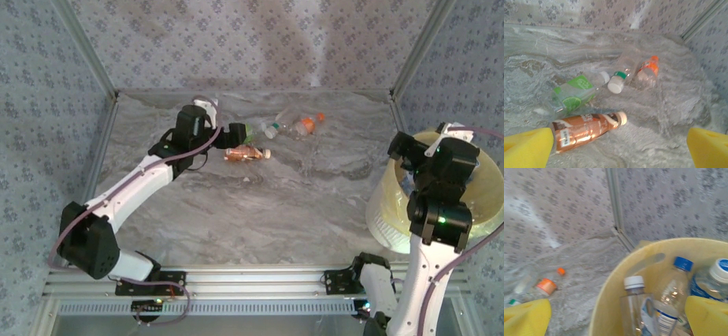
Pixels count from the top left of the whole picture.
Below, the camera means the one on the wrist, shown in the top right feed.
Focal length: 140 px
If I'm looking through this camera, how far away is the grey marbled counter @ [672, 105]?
about 446 millimetres

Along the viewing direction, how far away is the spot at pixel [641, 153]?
about 329 millimetres

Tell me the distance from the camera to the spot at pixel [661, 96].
about 449 millimetres

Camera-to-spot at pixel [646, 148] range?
about 340 millimetres

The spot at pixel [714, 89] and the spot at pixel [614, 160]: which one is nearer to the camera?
the spot at pixel [614, 160]

